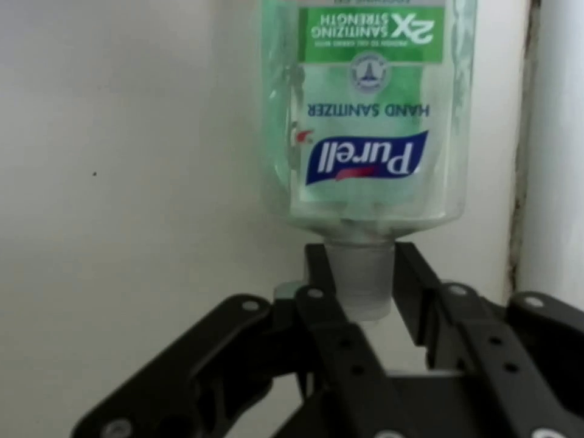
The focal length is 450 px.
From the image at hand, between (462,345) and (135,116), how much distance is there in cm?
15.6

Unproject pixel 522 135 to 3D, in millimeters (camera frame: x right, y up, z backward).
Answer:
(96, 35, -190)

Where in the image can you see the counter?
(69, 213)

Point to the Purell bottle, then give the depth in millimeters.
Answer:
(368,121), 136 millimeters

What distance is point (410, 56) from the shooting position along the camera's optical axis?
13.3 cm

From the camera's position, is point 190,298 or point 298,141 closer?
point 298,141

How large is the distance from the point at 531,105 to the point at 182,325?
6.97 inches

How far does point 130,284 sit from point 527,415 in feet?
0.551

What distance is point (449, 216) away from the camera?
0.145m

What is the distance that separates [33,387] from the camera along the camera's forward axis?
20.6cm

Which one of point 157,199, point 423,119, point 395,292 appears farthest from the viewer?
point 157,199

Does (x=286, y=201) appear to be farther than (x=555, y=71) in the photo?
No

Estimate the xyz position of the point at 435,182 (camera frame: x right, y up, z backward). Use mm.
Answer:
(45, 11, -141)

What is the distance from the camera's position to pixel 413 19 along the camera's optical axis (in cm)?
13.1

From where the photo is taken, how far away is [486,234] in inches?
7.72

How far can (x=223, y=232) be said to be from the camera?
0.196 metres

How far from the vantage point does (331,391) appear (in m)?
0.083

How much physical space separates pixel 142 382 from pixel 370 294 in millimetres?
87

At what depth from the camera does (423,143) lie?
13.8 cm
